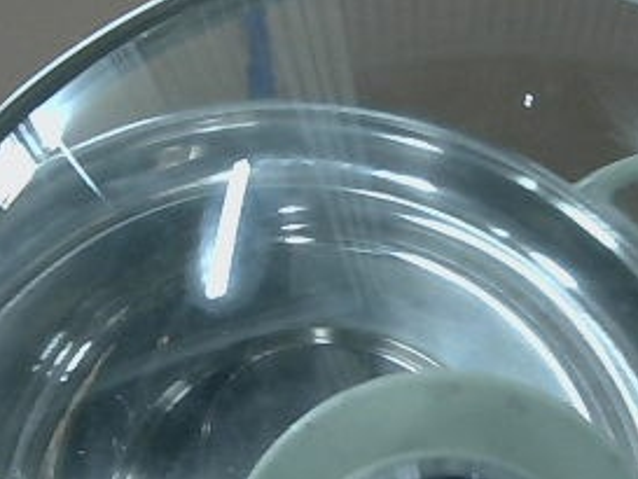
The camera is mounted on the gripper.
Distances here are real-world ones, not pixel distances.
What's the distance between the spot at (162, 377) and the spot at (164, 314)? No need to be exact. 17 millimetres
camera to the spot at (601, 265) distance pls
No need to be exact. 269 millimetres
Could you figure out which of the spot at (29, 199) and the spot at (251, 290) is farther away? The spot at (251, 290)
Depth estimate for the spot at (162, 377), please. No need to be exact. 276 millimetres
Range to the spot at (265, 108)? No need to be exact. 247 millimetres
